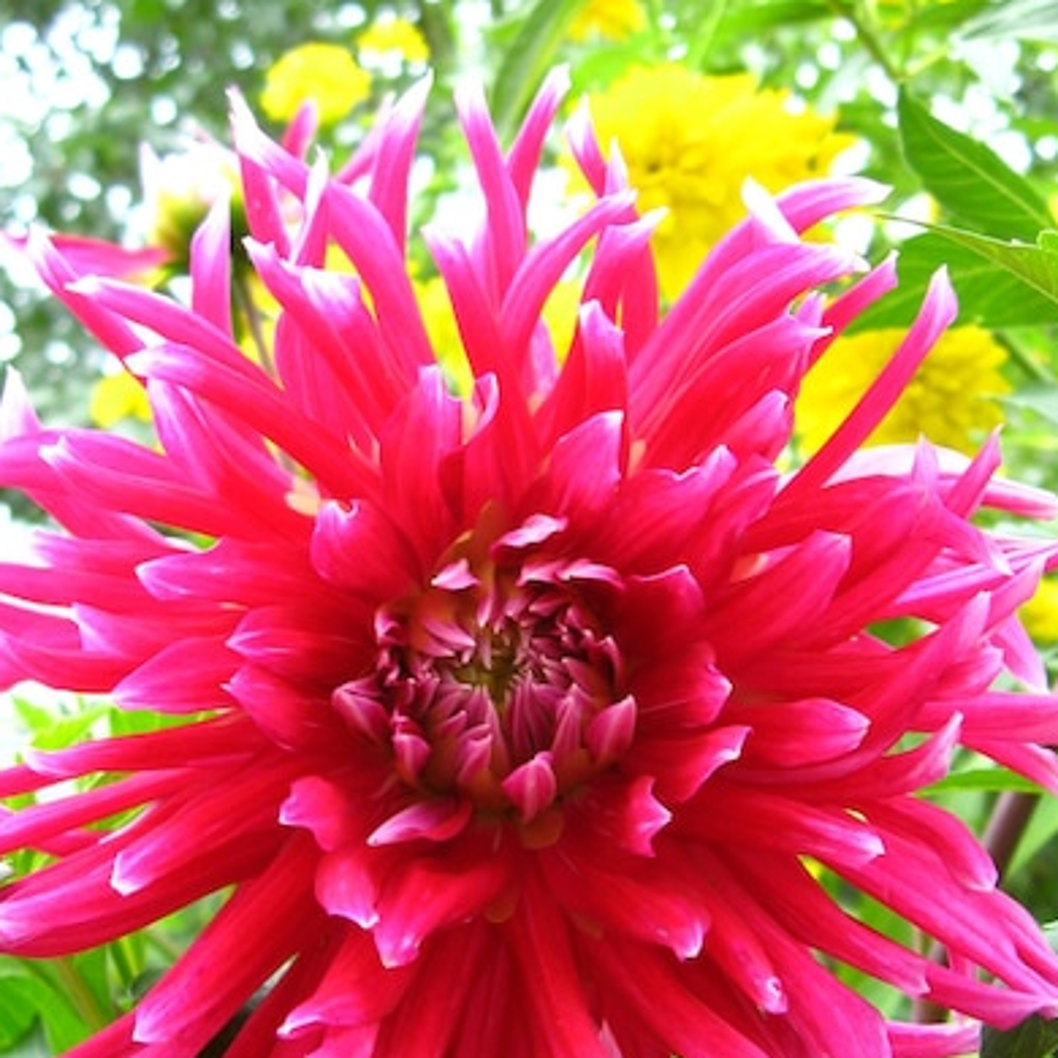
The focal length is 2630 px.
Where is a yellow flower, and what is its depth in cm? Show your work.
Location: (706, 153)
Opposite edges: (606, 145), (847, 139)
Apparent size = sqrt((847 - 606)^2 + (145 - 139)^2) = 241 px
Real size: about 5.5 cm
Depth = focal length * real size / apparent size = 2630 * 5.5 / 241 = 60.0 cm
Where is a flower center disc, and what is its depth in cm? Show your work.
Location: (497, 687)
Opposite edges: (343, 687), (630, 698)
Apparent size = sqrt((630 - 343)^2 + (698 - 687)^2) = 287 px
Real size: about 4.1 cm
Depth = focal length * real size / apparent size = 2630 * 4.1 / 287 = 37.6 cm
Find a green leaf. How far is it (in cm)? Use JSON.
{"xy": [565, 6], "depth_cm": 53.3}
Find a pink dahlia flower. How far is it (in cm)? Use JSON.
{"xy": [497, 728], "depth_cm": 38.0}
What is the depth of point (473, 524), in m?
0.38
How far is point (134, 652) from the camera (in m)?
0.36
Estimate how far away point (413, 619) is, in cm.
37.9
